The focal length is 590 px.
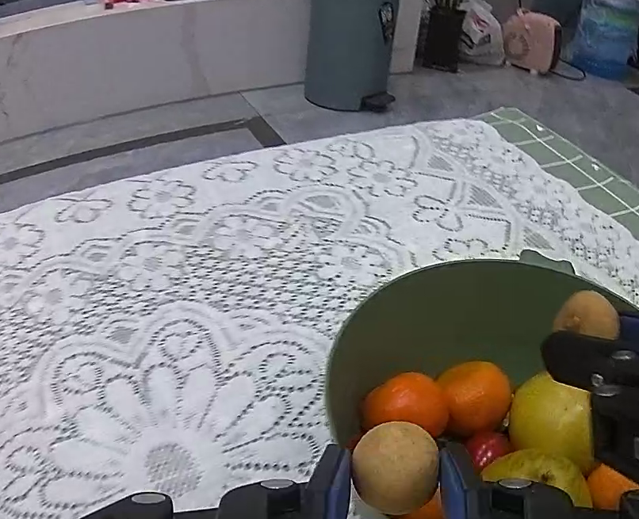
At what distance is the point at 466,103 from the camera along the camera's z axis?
1829mm

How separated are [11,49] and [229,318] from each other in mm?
1396

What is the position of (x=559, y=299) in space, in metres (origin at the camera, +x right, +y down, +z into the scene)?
(0.137, 0.022, 0.320)

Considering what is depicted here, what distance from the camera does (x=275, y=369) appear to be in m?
0.362

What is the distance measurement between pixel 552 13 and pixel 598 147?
108.5 centimetres

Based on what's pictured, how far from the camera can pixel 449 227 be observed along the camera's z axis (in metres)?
0.495

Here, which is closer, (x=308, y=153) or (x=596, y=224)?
(x=596, y=224)

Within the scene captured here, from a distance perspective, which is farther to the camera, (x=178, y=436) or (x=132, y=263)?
(x=132, y=263)

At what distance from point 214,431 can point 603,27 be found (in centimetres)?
244.5

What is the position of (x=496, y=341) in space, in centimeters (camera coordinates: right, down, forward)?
(10.5, 4.8, 33.9)

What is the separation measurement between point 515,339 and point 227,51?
1.548 meters

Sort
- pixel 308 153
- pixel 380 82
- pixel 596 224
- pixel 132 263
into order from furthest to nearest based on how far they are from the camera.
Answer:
pixel 380 82 > pixel 308 153 > pixel 596 224 > pixel 132 263

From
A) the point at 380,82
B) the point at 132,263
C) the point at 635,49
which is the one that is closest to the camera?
the point at 132,263

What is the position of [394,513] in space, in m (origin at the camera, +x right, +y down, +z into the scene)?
(0.018, 0.066, 0.143)

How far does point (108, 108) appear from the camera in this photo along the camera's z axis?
63.34 inches

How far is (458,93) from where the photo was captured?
189.8 cm

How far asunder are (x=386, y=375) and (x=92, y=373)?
185mm

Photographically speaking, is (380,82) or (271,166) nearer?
(271,166)

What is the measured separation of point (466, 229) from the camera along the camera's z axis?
1.618 ft

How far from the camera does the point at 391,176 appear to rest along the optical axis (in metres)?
0.558

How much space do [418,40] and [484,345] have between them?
1853 millimetres

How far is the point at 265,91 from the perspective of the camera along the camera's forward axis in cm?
179.1

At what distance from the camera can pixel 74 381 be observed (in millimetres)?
347
